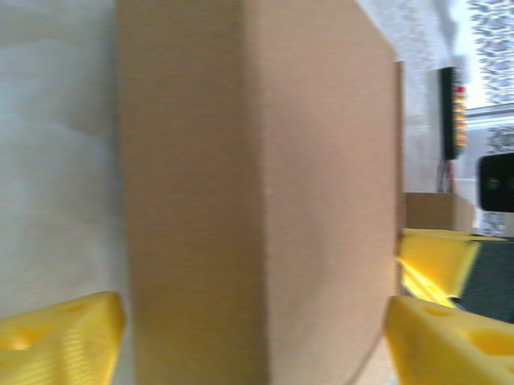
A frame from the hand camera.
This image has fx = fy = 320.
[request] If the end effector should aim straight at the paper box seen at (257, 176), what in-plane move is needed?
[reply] For the TCP to aim directly at the paper box seen at (257, 176), the required in-plane correction is 0.0 centimeters to the right and 4.5 centimeters up.
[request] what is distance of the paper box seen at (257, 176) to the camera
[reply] The distance from the camera to the paper box seen at (257, 176) comes out to 7.0 centimeters.
